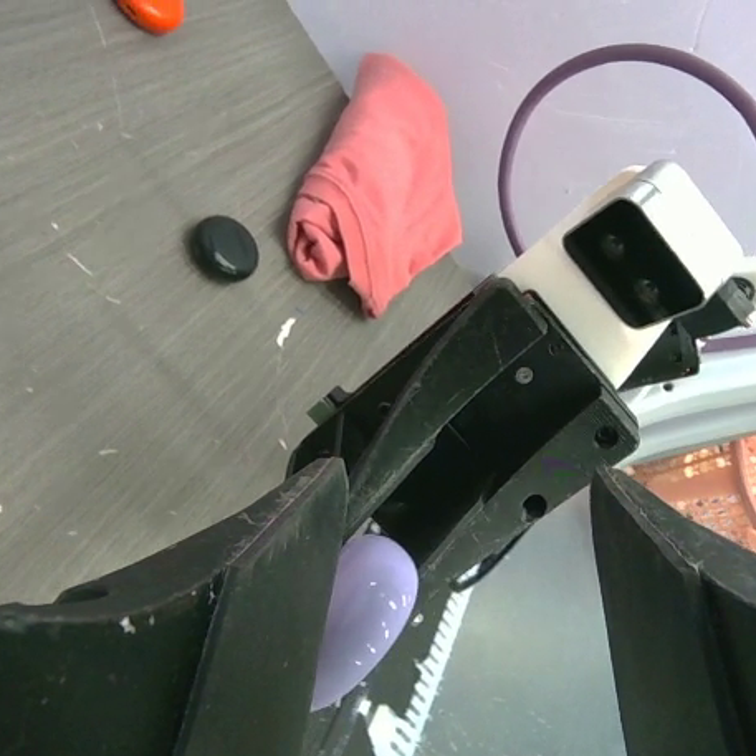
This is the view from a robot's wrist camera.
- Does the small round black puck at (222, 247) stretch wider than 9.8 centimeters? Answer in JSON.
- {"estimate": false}
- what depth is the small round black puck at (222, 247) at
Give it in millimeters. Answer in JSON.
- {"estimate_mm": 448}
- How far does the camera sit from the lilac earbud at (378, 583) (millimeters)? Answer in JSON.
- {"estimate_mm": 162}
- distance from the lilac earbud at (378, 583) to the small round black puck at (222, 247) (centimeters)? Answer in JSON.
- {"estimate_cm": 35.7}
